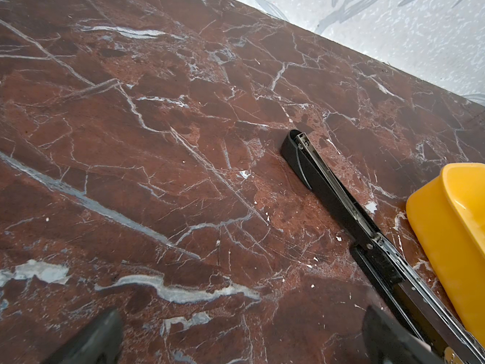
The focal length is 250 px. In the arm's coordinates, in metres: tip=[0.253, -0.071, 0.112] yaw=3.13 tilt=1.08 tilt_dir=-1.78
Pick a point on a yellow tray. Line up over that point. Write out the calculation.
Yellow tray: at (480, 260)
Going straight down, the gripper lands at: (188, 337)
Error right in the image: about 0.276 m
Error up in the image: about 0.062 m
Image right, in the arm's axes = (cos(yaw), sin(yaw)) = (cos(3.13), sin(3.13)) = (-1.000, 0.012)
Image up, in the arm's axes = (-sin(yaw), cos(yaw)) = (-0.012, -1.000)
Move = error right * image right + error up * image up = 0.276 * (-1.000, 0.012) + 0.062 * (-0.012, -1.000) = (-0.277, -0.059) m
Goal = tip + move = (0.253, -0.071) + (-0.277, -0.059) = (-0.024, -0.130) m
Distance to move = sqrt((-0.277)^2 + (-0.059)^2) = 0.283 m
Already lined up (within 0.02 m)? 0.283 >= 0.02, so no
